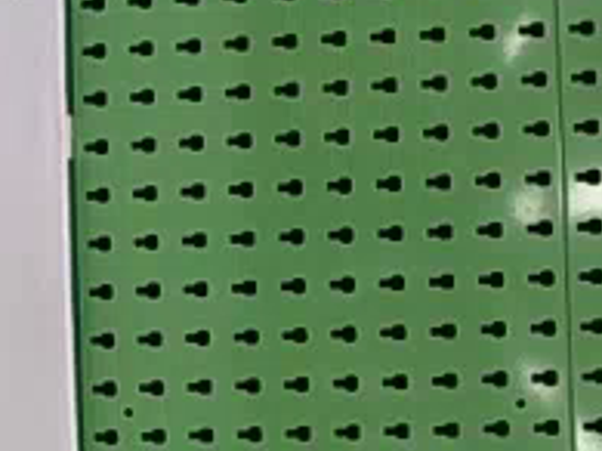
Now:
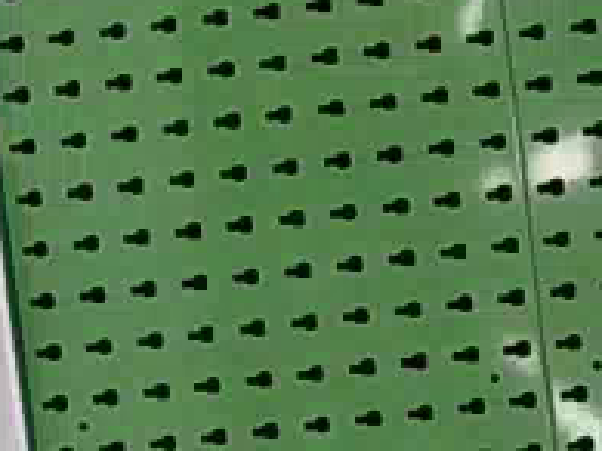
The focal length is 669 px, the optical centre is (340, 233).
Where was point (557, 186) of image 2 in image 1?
[596, 226]
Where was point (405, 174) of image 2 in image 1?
[452, 202]
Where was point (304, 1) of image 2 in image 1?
[369, 31]
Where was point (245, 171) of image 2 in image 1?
[301, 186]
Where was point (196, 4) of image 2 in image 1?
[268, 26]
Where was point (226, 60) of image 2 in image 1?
[293, 80]
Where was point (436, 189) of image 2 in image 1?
[480, 219]
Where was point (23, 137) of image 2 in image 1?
[97, 137]
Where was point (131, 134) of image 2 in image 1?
[197, 143]
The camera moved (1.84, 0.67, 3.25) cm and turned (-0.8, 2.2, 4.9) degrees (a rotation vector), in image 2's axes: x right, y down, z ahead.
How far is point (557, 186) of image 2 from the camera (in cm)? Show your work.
In image 1: (596, 226)
Lens distortion: small
Corrected for the turn = (596, 226) rotated by (0.8, -2.2, -4.9) degrees = (565, 196)
Parallax in y = 196 - 186 = 10 px
Pixels from centre = 196 - 233 = -37 px
Depth = (focal length * move down - pixels from centre * move ahead) / parallax = (669 * 0.67 - (-37) * 3.25) / 10 = (448.23 - (-120.25)) / 10 = 568.48 / 10 = 56.8 cm
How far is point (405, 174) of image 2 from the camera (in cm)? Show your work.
In image 1: (452, 202)
Lens distortion: small
Corrected for the turn = (452, 202) rotated by (0.8, -2.2, -4.9) degrees = (422, 185)
Parallax in x = 422 - 405 = 17 px
Pixels from centre = 422 - 340 = 82 px
Depth = (focal length * move right - pixels from centre * move ahead) / parallax = (669 * 1.84 - 82 * 3.25) / 17 = (1230.96 - 266.5) / 17 = 964.46 / 17 = 56.7 cm
